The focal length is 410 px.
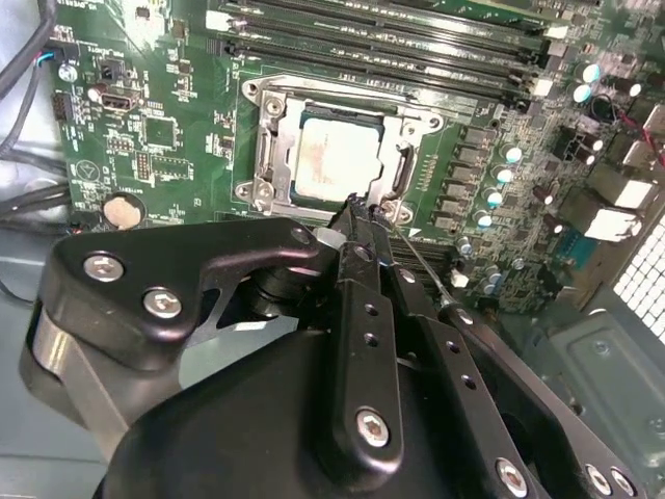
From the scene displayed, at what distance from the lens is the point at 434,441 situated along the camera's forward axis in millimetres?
74

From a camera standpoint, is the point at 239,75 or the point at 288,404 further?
the point at 239,75

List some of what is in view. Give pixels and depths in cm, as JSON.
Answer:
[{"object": "thin locking lever", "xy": [425, 264], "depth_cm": 25.1}, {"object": "cpu cover", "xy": [278, 156], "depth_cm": 21.4}]

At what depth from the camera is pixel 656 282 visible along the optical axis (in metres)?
0.20

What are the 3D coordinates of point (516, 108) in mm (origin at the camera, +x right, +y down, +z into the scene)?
(90, -67, 197)

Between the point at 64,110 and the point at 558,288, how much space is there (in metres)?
0.29

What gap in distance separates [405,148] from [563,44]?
0.08m

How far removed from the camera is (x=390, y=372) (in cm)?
7.5

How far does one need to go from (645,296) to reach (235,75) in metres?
0.23

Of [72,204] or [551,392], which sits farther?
[72,204]

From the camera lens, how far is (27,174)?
0.792 ft

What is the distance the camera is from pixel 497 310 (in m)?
0.28

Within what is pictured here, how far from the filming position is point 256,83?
7.84 inches

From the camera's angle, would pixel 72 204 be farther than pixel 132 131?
Yes

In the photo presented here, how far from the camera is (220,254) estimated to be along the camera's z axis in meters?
0.09

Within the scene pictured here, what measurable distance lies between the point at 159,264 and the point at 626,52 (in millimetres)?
233

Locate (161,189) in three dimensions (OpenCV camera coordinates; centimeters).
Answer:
(-9.4, -3.2, 23.0)

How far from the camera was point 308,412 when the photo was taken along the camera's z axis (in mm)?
68
